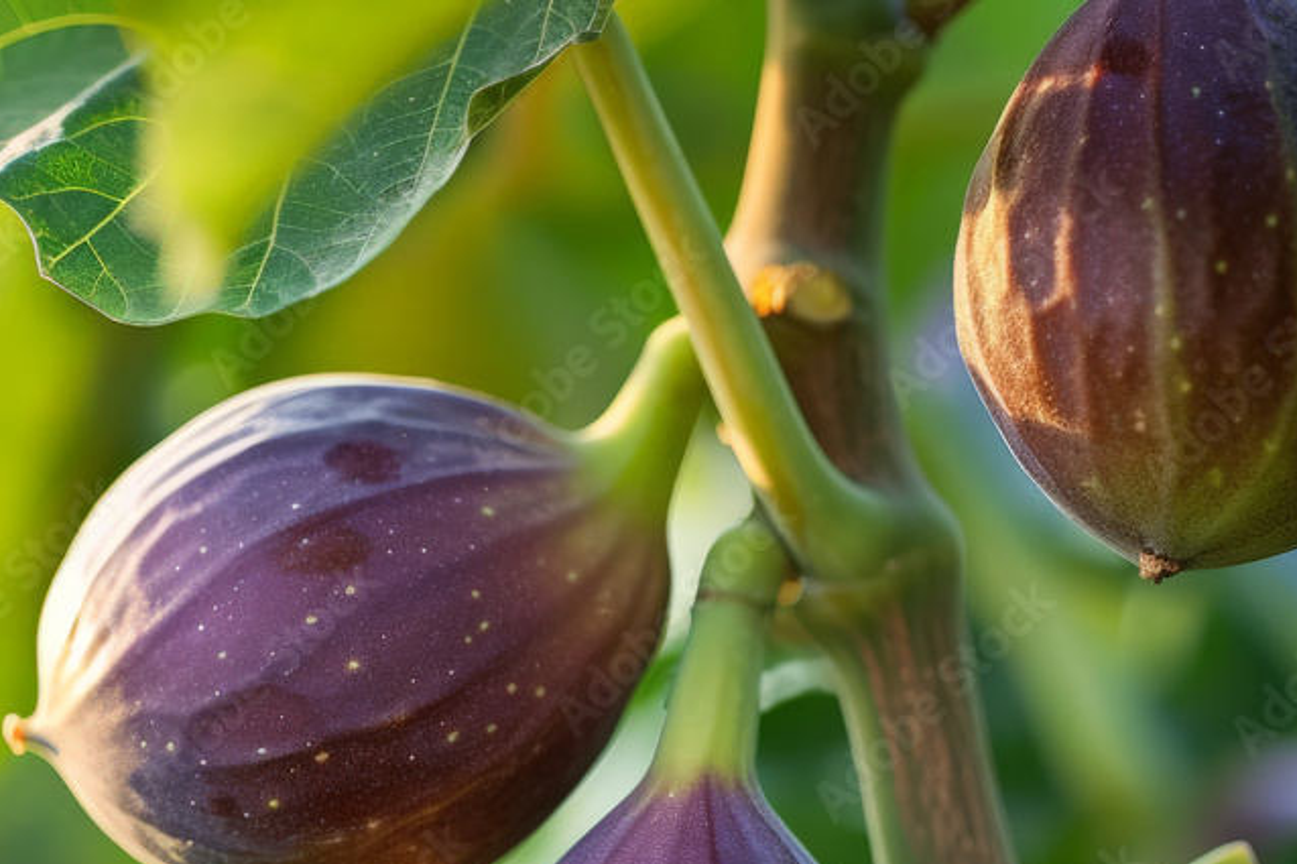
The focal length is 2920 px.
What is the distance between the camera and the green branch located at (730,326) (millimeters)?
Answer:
Around 266 mm.
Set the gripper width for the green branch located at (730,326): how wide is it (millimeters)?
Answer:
Around 6 mm.
